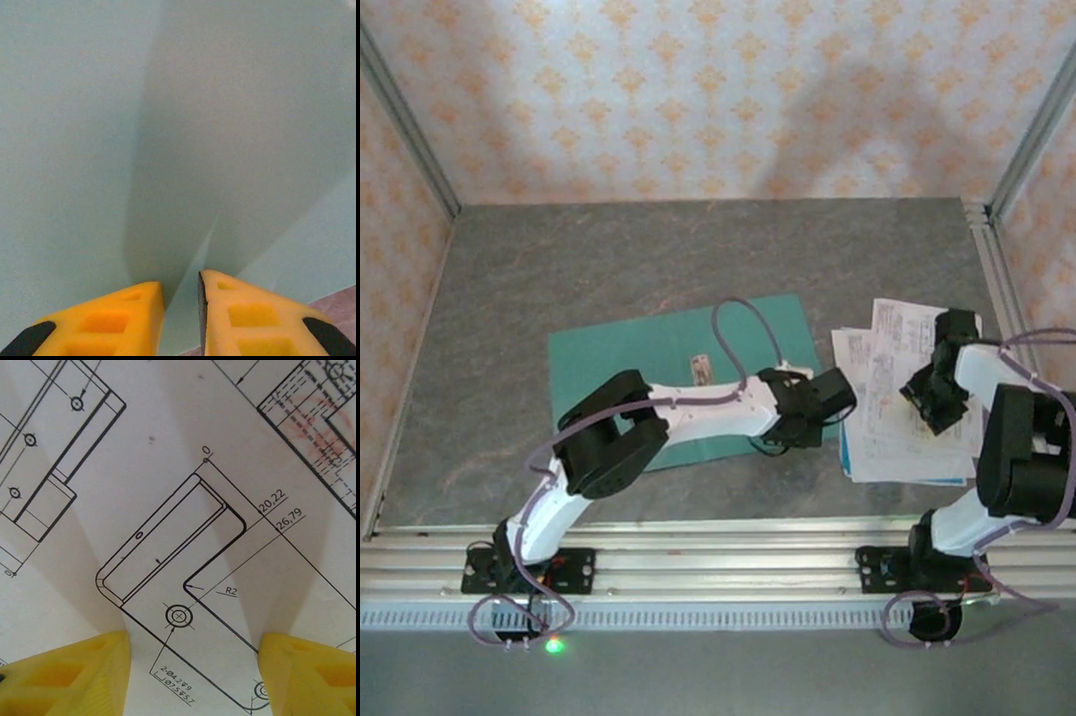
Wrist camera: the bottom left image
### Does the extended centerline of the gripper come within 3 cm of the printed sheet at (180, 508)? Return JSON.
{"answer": false}

